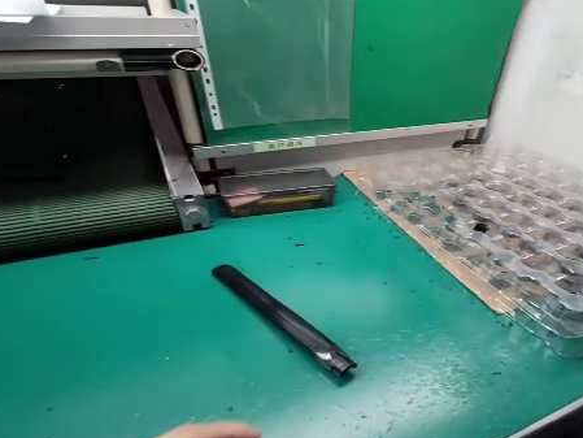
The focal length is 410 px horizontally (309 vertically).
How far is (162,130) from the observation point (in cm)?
76.7

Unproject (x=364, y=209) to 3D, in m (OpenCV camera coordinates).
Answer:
(0.127, -0.021, 0.686)

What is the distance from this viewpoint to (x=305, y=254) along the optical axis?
1.944 ft

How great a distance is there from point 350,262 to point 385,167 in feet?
0.850

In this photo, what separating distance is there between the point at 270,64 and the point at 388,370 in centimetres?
54.8

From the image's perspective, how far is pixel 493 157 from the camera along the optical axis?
751mm

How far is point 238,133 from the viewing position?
3.190 feet

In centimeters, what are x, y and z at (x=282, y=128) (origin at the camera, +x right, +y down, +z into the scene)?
(-1.6, -29.8, 104.3)

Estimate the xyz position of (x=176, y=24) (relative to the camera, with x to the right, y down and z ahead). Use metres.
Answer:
(-0.113, -0.262, 0.442)

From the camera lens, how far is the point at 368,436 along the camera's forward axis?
13.57 inches

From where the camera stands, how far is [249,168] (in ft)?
2.445

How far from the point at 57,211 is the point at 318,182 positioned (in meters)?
0.366

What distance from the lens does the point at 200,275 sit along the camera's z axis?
564mm

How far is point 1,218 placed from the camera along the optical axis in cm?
58.4

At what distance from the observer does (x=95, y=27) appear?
43.0 cm

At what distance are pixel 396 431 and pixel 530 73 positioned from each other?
2.661 ft

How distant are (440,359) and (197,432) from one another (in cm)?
25.9

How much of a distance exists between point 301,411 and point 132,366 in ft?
0.583
